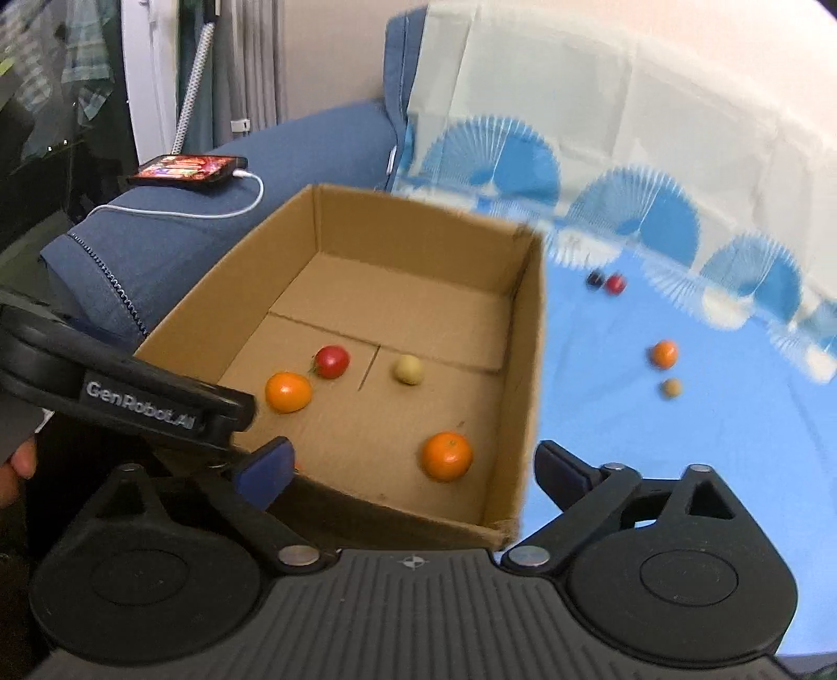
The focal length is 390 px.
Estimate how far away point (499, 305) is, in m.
0.469
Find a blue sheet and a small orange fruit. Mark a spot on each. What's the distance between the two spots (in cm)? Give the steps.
Blue sheet: pixel (748, 414), depth ≈ 40.3 cm
Small orange fruit: pixel (445, 454), depth ≈ 29.2 cm
Difference across the image ≈ 45.4 cm
Depth difference = 40.3 − 29.2 = 11.1 cm
Straight-line distance = √(difference across the image² + depth difference²) = √(45.4² + 11.1²) = 46.7 cm
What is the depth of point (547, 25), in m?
0.500
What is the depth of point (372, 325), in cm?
42.9
